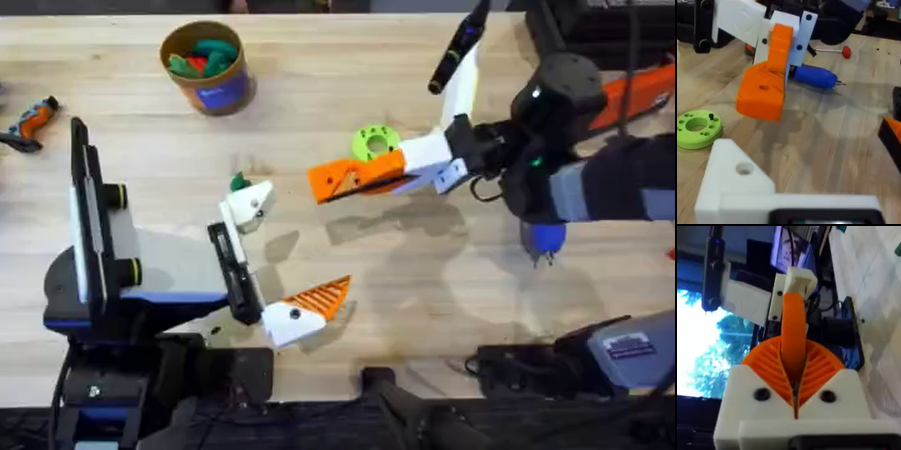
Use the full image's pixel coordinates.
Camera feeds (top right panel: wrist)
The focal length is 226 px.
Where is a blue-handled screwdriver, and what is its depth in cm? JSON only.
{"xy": [816, 76], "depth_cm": 53.2}
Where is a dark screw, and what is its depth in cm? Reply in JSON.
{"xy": [711, 116], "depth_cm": 41.1}
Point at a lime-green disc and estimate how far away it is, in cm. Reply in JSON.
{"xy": [696, 129], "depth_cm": 41.7}
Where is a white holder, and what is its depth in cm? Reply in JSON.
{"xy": [735, 180], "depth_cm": 11.4}
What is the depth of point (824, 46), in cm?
76.9
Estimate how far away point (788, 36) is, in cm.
22.5
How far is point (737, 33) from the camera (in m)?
0.34
